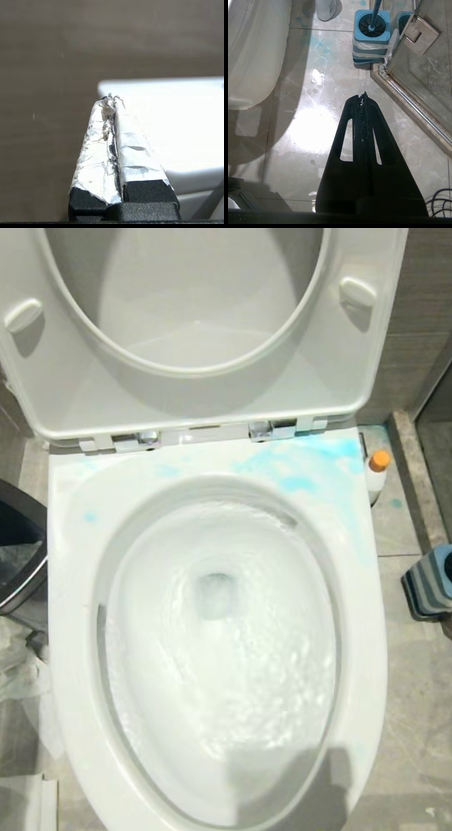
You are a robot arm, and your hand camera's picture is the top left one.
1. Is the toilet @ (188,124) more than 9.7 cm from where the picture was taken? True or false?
True
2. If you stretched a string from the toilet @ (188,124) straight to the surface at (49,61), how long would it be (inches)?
9.9 in
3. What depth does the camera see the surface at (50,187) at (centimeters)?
51.9 cm
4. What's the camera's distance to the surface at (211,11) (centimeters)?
41.1 cm
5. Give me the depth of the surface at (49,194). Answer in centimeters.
53.3 cm
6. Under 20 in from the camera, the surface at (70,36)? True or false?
True
